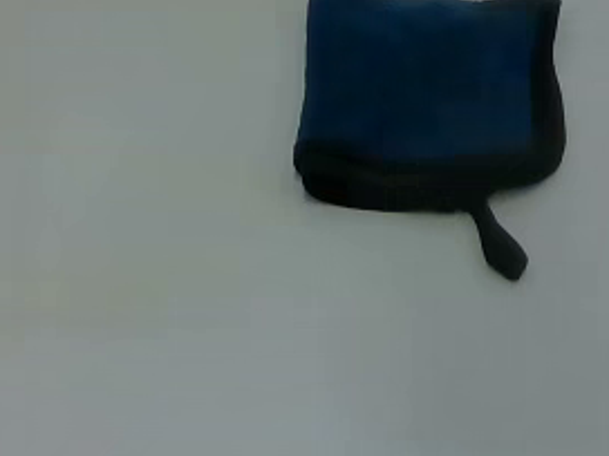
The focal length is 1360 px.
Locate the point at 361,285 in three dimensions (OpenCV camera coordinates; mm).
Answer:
(23, 23, 541)

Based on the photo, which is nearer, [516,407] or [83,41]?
[516,407]

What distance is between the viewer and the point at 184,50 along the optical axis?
0.619 meters

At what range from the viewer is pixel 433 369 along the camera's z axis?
1.694 ft

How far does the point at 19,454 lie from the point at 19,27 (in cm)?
22.0

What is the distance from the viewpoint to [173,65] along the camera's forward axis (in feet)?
2.014

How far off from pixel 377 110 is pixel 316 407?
0.456 feet

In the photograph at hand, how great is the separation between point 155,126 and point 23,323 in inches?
4.33

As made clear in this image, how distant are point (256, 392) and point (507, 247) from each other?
0.388 feet

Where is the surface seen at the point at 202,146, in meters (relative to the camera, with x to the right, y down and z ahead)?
(-0.044, -0.035, 0.586)

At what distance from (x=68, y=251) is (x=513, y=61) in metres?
0.207

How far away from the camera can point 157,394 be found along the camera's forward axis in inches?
20.30

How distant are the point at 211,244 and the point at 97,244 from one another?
4.7cm

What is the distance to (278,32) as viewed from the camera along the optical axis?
2.046 feet

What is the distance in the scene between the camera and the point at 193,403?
513mm

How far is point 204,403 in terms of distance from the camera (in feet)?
1.682

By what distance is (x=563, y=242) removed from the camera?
54.8cm

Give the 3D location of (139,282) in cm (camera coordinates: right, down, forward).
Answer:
(-6.6, 2.2, 54.6)

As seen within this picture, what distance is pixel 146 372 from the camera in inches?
20.54

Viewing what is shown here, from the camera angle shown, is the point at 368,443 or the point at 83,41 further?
the point at 83,41
